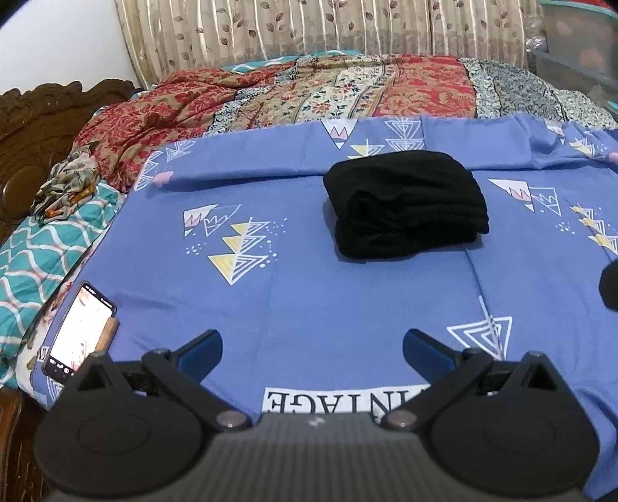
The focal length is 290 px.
<question>Give me the range from the camera to the pants at <406, 205>. Tell me briefly.</question>
<answer>Somewhere near 319 mm.</answer>
<question>How far away from the viewer does the blue sheet at <309, 294> sit? Answer in a sentence.</question>
<answer>That's 330 mm.</answer>
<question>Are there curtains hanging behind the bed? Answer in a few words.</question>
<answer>Yes, there are</answer>
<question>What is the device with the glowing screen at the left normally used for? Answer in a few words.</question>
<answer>Making calls and sending messages</answer>
<question>Distance of the lit phone at <79, 332> from the lens? Answer in a sentence.</question>
<answer>It's 299 mm away.</answer>
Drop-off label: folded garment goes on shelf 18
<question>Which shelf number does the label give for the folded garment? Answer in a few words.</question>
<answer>Shelf 18</answer>
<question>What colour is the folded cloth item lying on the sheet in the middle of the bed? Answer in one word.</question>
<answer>Black</answer>
